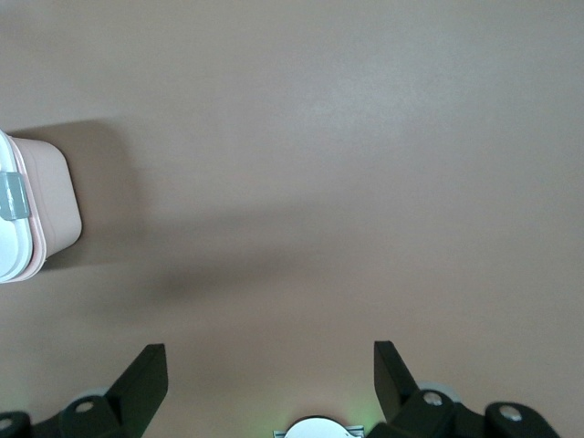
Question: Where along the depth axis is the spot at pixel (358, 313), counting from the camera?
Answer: 26.2in

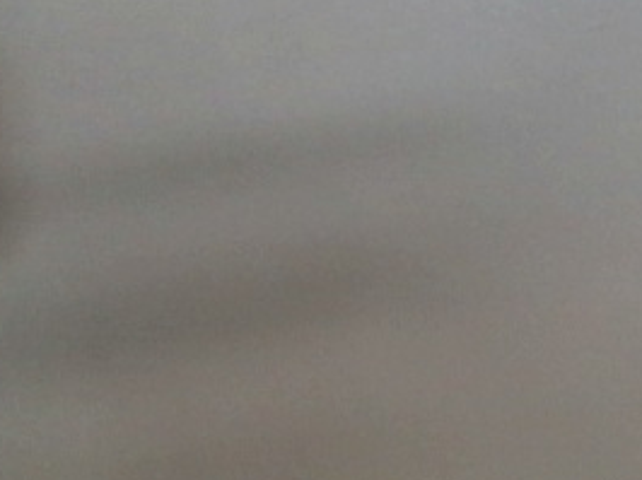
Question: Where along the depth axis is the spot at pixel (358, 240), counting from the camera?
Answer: 25.5in

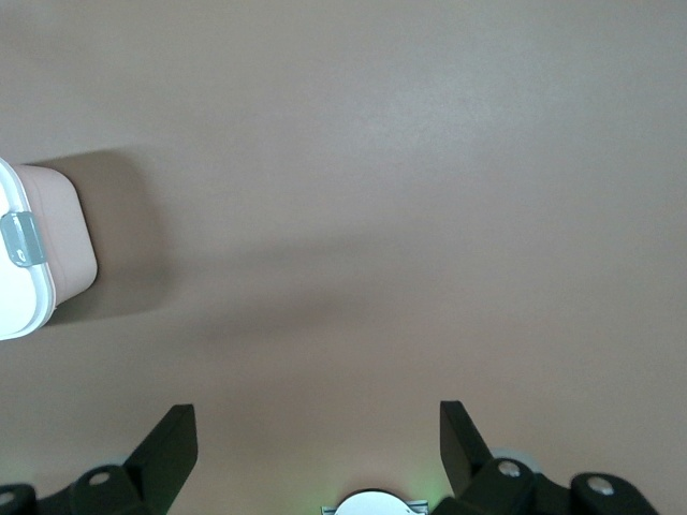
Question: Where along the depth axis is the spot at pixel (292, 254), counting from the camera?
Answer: 25.1in

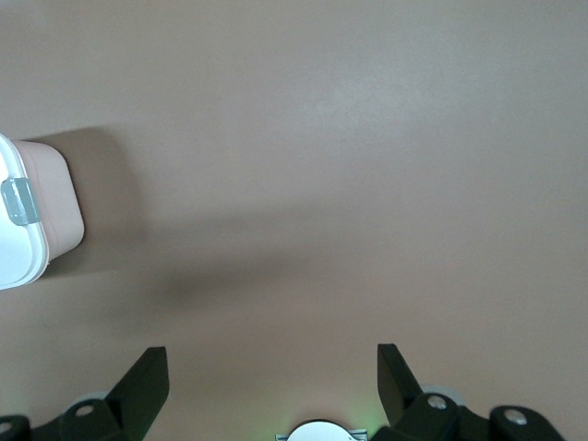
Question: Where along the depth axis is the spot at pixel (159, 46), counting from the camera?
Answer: 23.3in

